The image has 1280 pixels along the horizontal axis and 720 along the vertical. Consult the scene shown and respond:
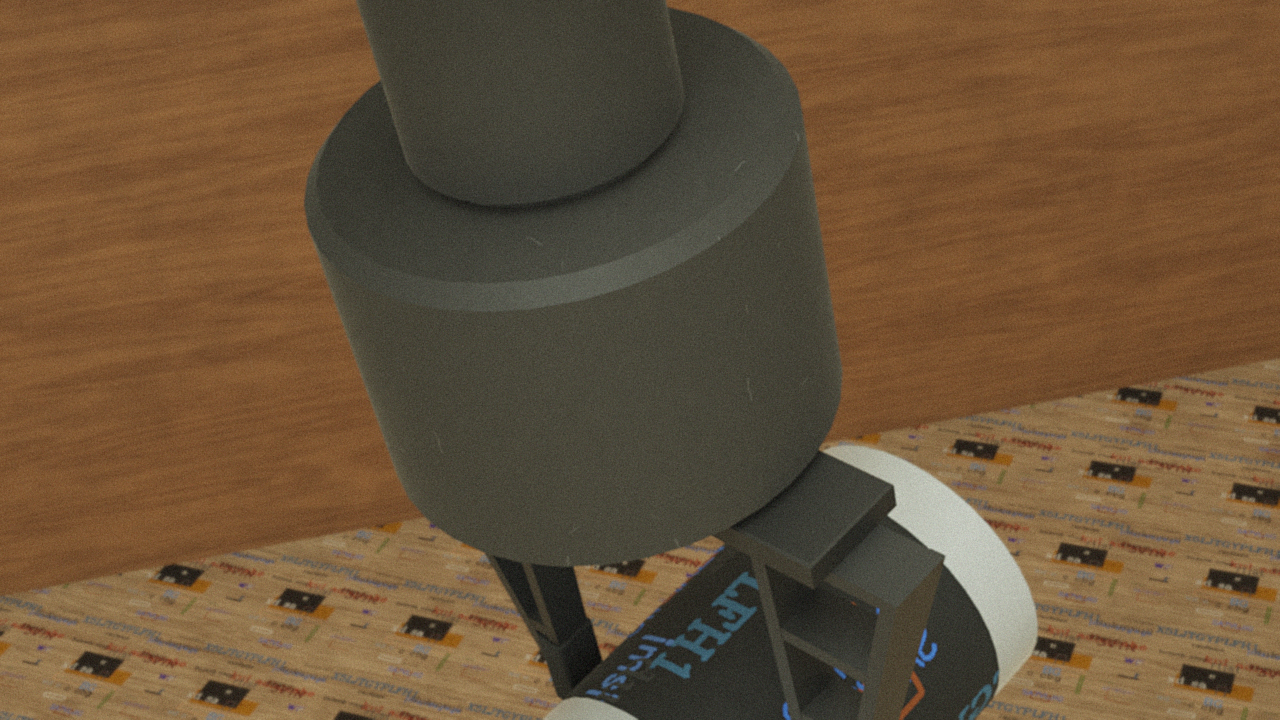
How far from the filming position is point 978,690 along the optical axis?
1.463 ft

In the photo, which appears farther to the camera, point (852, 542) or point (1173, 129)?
point (1173, 129)

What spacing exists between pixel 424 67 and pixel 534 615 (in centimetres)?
17.7

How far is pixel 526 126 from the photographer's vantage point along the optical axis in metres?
0.303

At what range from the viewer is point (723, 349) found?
0.318m

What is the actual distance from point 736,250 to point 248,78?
1.715 metres

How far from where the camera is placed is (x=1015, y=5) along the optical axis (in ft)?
6.827

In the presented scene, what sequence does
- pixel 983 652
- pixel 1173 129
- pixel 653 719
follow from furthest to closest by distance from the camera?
pixel 1173 129
pixel 983 652
pixel 653 719

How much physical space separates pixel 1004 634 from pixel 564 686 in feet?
0.320

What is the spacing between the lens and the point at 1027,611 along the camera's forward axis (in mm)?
452

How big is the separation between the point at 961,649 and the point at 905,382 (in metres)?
1.877

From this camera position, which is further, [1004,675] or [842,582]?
[1004,675]

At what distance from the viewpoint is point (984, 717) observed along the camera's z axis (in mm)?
1927

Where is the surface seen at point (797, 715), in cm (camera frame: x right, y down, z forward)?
(3.0, 6.7, 38.3)

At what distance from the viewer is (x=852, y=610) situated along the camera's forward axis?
0.366 metres

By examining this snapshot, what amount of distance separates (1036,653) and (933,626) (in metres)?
1.611

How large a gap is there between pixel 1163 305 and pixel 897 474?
194.1 cm

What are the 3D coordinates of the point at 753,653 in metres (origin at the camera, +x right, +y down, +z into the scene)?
(0.023, 0.061, 0.421)

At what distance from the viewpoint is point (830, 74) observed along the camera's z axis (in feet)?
6.827

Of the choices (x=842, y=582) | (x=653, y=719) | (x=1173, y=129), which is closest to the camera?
(x=842, y=582)

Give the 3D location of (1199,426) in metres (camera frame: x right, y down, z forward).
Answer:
(0.627, 0.074, 2.289)

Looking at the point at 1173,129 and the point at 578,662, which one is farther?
the point at 1173,129

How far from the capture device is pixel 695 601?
0.438 meters
